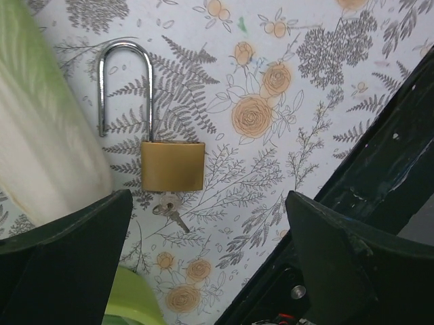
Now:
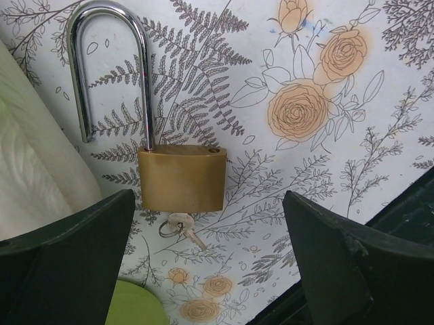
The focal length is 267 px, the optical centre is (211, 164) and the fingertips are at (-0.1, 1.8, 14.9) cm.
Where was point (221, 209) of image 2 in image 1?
[201, 192]
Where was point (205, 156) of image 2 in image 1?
[190, 144]
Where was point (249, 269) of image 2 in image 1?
[224, 250]
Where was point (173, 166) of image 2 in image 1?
[167, 152]
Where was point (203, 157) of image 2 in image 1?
[188, 145]
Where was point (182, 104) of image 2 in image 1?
[173, 110]
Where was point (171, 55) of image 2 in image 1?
[166, 77]
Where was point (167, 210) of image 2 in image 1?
[161, 191]
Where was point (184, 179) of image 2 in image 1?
[174, 164]
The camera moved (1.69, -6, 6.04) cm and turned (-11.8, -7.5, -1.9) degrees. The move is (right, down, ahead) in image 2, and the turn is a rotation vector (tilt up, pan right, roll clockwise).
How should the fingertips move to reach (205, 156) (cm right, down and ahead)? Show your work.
Match in image 1: (190, 144)
Lens distortion: small
Corrected for the turn = (190, 144) rotated by (11.8, 7.5, 1.9) degrees = (227, 87)
Disparity in y = 87 - 156 = -69 px
Pixels from centre = 87 - 164 = -77 px
Depth = (focal length · move down - pixels from centre · move ahead) / disparity = (267 · (-6) - (-77) · 6.04) / (-69) = (-1602 - (-465.08)) / (-69) = -1136.92 / (-69) = 16.5 cm
Right of the camera = (x - centre x) · depth / focal length = (205 - 211) · 16.5 / 267 = -0.4 cm
Down from the camera = (y - centre y) · depth / focal length = (156 - 164) · 16.5 / 267 = -0.5 cm
Offset = (right, down, depth) - fingertips = (-0.4, -0.5, 16.5) - (-0.1, 1.8, 14.9) = (-0.3, -2.3, 1.6) cm
Would closing now pinch that exact spot? no
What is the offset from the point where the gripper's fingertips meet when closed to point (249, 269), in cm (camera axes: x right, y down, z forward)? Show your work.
Match in image 1: (224, 250)
Lens distortion: small
Corrected for the turn = (224, 250) rotated by (11.8, 7.5, 1.9) degrees = (256, 194)
Disparity in y = 194 - 269 = -75 px
Pixels from centre = 194 - 164 = 30 px
Depth = (focal length · move down - pixels from centre · move ahead) / disparity = (267 · (-6) - 30 · 6.04) / (-75) = (-1602 - 181.2) / (-75) = -1783.2 / (-75) = 23.8 cm
Right of the camera = (x - centre x) · depth / focal length = (249 - 211) · 23.8 / 267 = 3.4 cm
Down from the camera = (y - centre y) · depth / focal length = (269 - 164) · 23.8 / 267 = 9.4 cm
Offset = (right, down, depth) - fingertips = (3.4, 9.4, 23.8) - (-0.1, 1.8, 14.9) = (3.5, 7.6, 8.9) cm
Would closing now pinch that exact spot? no
